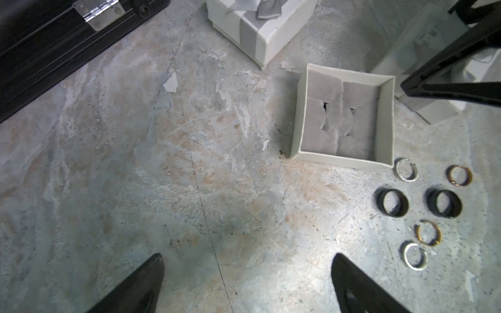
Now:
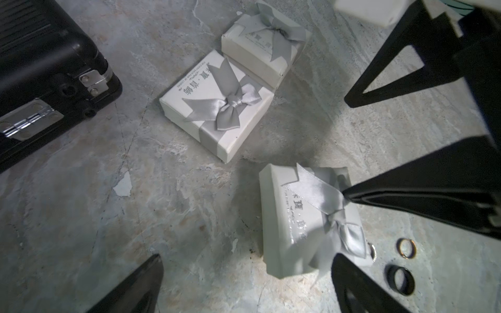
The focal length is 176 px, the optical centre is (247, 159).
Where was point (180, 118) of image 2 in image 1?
[223, 11]
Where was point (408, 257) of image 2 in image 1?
[459, 184]
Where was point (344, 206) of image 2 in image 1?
moved
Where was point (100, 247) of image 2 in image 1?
[152, 130]
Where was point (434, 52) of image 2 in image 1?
out of view
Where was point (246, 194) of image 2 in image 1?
[281, 101]
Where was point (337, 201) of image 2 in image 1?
moved
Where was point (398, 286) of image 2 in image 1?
[441, 209]
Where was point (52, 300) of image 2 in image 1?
[120, 162]
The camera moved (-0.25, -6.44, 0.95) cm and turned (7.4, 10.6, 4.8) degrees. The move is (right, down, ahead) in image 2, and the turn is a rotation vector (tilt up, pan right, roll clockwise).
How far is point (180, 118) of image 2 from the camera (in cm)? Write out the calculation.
Same point in image 1: (223, 11)
Lens distortion: small, but non-square pixels can throw off triangulation
Depth by eye ~ 15.2 cm
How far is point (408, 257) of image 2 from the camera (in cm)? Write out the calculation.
Same point in image 1: (459, 184)
Lens distortion: small, but non-square pixels can throw off triangulation
Depth by eye ~ 18.0 cm
